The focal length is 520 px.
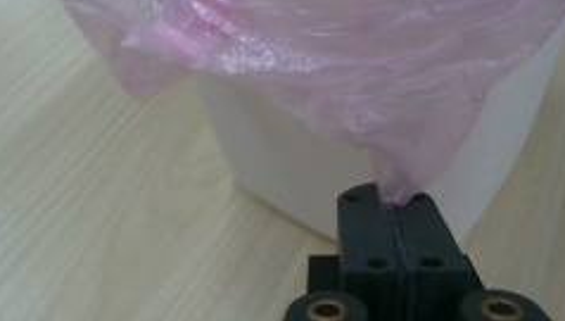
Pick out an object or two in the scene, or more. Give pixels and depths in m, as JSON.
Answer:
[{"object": "white bin", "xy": [276, 148], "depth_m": 0.173}]

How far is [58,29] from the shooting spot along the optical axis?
1.042 feet

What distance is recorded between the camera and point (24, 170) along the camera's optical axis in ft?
0.801

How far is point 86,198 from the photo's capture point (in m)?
0.226

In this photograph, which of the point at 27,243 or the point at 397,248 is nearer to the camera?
the point at 397,248

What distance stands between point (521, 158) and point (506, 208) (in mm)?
27

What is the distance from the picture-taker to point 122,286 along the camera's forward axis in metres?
0.195

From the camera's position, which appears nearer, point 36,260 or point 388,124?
point 388,124

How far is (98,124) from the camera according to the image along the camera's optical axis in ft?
0.842

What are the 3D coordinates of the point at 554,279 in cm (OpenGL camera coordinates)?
(9.5, -4.1, -16.8)

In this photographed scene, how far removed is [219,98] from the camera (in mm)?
178

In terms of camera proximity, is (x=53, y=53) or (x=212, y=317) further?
(x=53, y=53)

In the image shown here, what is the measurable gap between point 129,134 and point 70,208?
0.044 m

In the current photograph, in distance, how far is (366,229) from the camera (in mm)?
93

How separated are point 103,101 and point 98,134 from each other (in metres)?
0.023

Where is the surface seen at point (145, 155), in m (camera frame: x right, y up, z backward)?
(-0.060, 0.002, -0.238)

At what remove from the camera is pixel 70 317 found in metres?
0.190

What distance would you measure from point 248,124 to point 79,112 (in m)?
0.125
